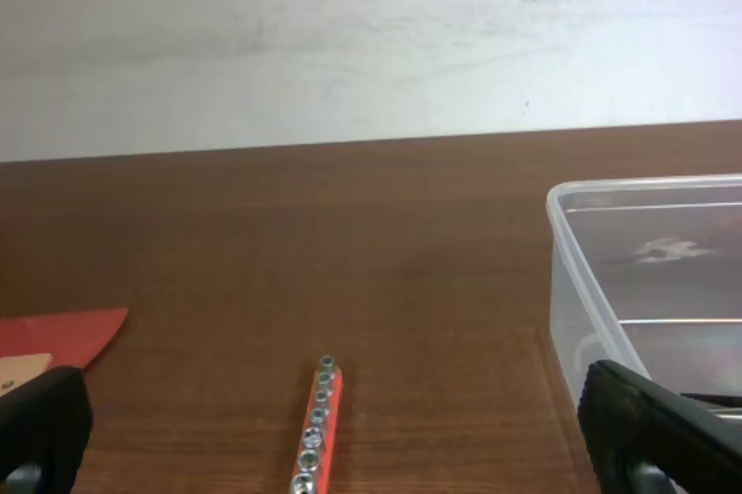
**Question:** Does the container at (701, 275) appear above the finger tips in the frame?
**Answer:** yes

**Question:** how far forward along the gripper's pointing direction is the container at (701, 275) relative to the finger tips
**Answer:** 0.196 metres

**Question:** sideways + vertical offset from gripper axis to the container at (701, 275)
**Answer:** 0.223 metres right, 0.104 metres down

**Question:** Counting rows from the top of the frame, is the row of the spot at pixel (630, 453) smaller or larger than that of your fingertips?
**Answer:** larger

